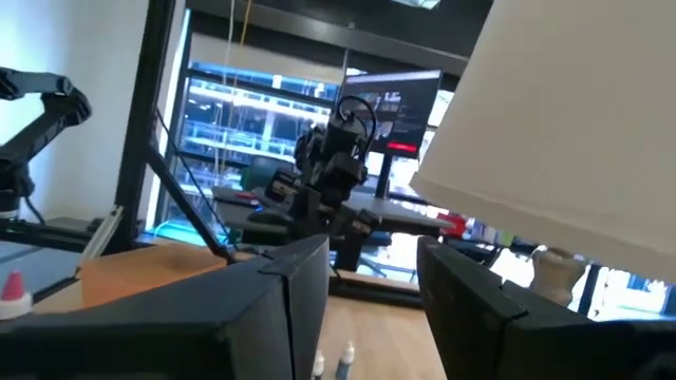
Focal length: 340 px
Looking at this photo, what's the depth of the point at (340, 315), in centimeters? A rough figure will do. About 64 centimeters from the camera.
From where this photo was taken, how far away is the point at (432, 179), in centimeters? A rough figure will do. Depth: 26 centimeters.
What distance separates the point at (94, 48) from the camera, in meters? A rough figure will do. I'd estimate 2.81 meters.
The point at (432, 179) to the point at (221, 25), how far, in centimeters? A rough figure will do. Looks like 354 centimeters.
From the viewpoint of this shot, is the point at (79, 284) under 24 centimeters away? No
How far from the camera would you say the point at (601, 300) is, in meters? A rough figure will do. Somewhere near 3.07 meters.
